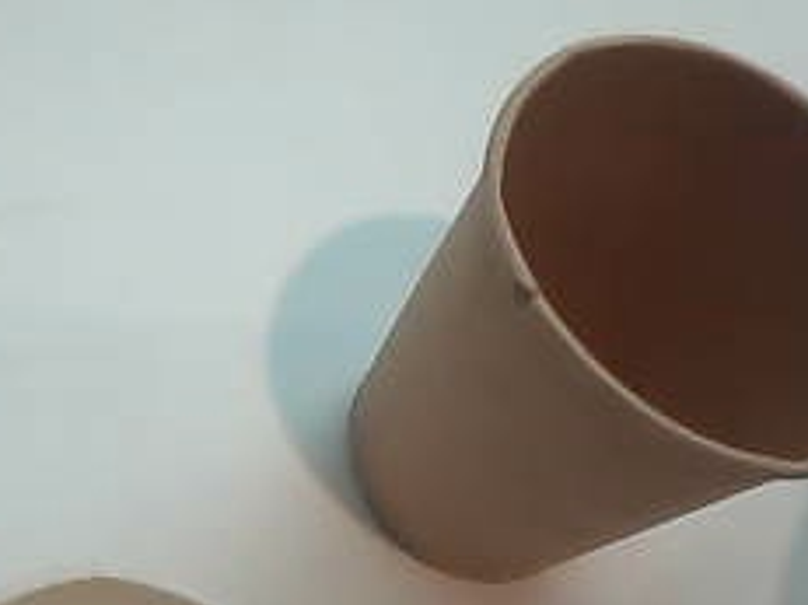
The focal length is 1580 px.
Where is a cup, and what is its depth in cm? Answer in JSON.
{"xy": [669, 309], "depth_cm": 29.8}
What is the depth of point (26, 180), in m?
0.327
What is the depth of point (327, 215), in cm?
34.2
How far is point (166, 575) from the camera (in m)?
0.293
